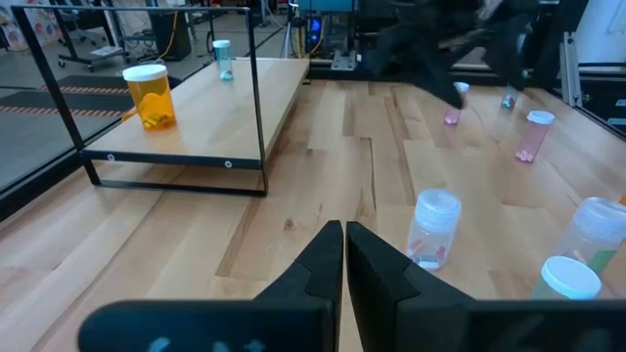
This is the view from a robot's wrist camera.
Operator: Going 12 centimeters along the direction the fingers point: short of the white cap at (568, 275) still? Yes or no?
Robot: no
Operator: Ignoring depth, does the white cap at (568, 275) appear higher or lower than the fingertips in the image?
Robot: lower
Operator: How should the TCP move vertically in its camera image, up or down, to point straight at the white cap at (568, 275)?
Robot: down
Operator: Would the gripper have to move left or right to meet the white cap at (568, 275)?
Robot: right
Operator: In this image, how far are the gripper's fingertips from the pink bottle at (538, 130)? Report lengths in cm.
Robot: 36.5
